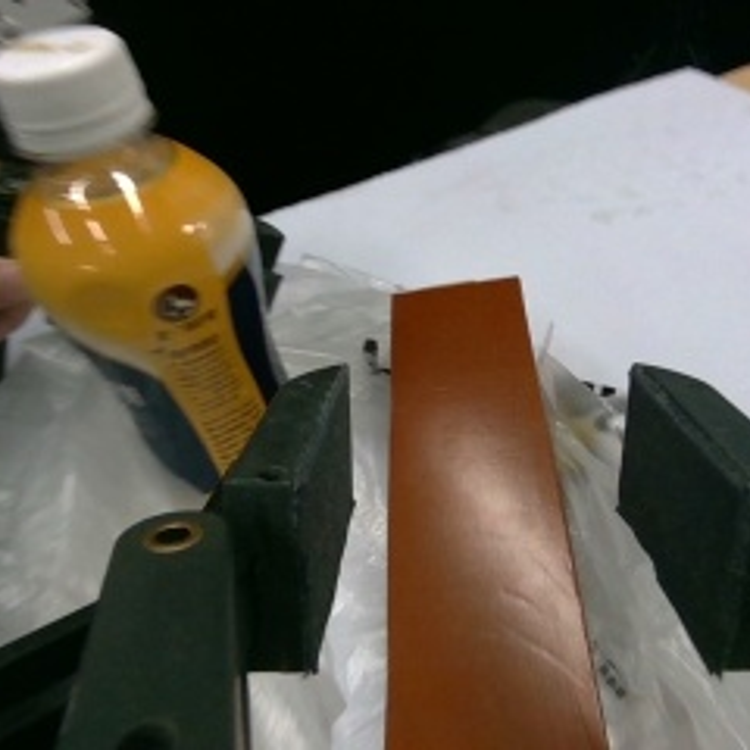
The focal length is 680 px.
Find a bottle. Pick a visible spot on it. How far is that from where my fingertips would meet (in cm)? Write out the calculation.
Where the fingertips would meet: at (486, 414), depth ≈ 11.2 cm
Bottle: at (132, 226), depth ≈ 15.9 cm
Ahead = object depth - fingertip depth = 15.9 - 11.2 = 4.7 cm
Right of the fingertips ≈ -7.9 cm
Down from the fingertips ≈ -4.1 cm
Total distance = √(ahead² + right² + down²) = √(4.7² + (-7.9)² + (-4.1)²) = 10.1 cm
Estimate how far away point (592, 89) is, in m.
1.495
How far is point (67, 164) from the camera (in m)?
0.155
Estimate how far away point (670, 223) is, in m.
0.366
